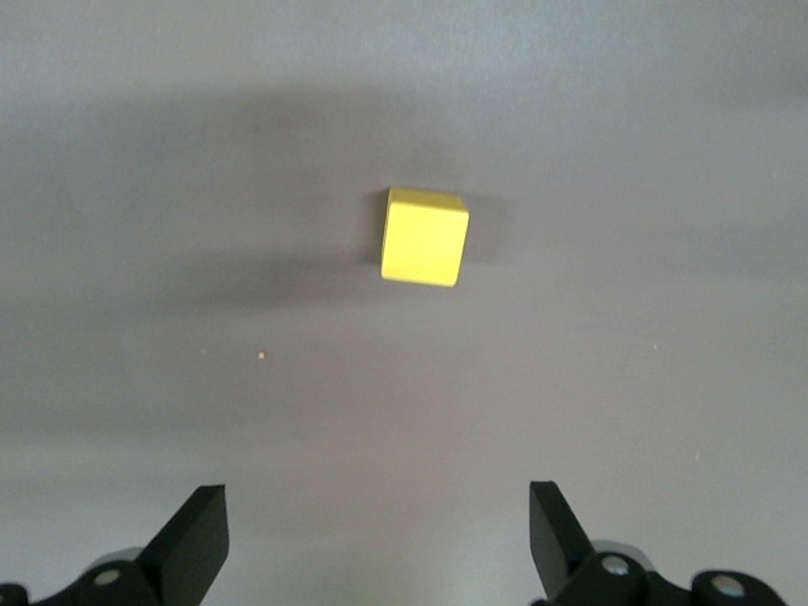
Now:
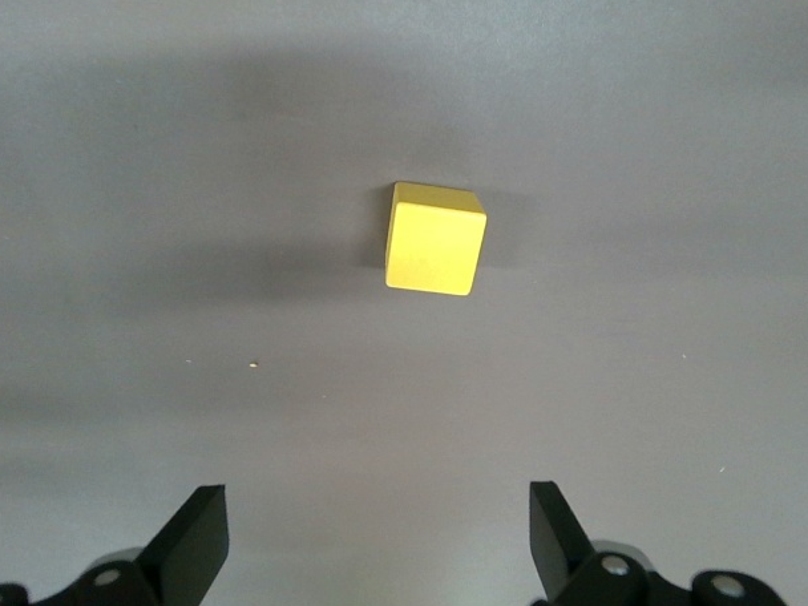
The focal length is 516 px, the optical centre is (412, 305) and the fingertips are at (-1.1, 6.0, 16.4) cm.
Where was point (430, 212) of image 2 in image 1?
[420, 210]
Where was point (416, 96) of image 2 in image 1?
[407, 112]
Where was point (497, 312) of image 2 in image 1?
[484, 306]
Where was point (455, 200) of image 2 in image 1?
[441, 200]
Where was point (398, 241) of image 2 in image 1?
[391, 237]
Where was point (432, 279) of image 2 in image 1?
[422, 271]
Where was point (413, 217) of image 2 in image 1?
[405, 215]
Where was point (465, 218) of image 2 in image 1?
[451, 216]
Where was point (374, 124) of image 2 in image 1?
[370, 137]
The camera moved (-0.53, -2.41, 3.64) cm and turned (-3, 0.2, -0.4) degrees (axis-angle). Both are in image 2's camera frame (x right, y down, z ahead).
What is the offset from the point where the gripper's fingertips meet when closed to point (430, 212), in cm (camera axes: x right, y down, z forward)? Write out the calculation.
In image 1: (420, 210)
Lens distortion: small
Corrected for the turn = (420, 210) rotated by (3, -0.2, 0.4) degrees = (419, 182)
Parallax in y = 182 - 212 = -30 px
Pixels from centre = 182 - 305 = -123 px
Depth = (focal length * move down - pixels from centre * move ahead) / parallax = (516 * (-2.41) - (-123) * 3.64) / (-30) = (-1243.56 - (-447.72)) / (-30) = -795.84 / (-30) = 26.5 cm
Right of the camera = (x - centre x) * depth / focal length = (430 - 412) * 26.5 / 516 = 0.9 cm
Down from the camera = (y - centre y) * depth / focal length = (212 - 305) * 26.5 / 516 = -4.8 cm
From the fingertips = (right, down, depth) - fingertips = (0.9, -4.8, 26.5) - (-1.1, 6.0, 16.4) = (2.0, -10.8, 10.1) cm
Between the fingers? no
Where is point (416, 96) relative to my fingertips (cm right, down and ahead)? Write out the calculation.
In image 1: (407, 112)
Lens distortion: small
Corrected for the turn = (407, 112) rotated by (3, -0.2, 0.4) degrees = (407, 81)
Parallax in y = 81 - 96 = -15 px
Pixels from centre = 81 - 305 = -224 px
Depth = (focal length * move down - pixels from centre * move ahead) / parallax = (516 * (-2.41) - (-224) * 3.64) / (-15) = (-1243.56 - (-815.36)) / (-15) = -428.2 / (-15) = 28.5 cm
Right of the camera = (x - centre x) * depth / focal length = (416 - 412) * 28.5 / 516 = 0.2 cm
Down from the camera = (y - centre y) * depth / focal length = (96 - 305) * 28.5 / 516 = -11.5 cm
From the fingertips = (right, down, depth) - fingertips = (0.2, -11.5, 28.5) - (-1.1, 6.0, 16.4) = (1.3, -17.5, 12.1) cm
Between the fingers? no
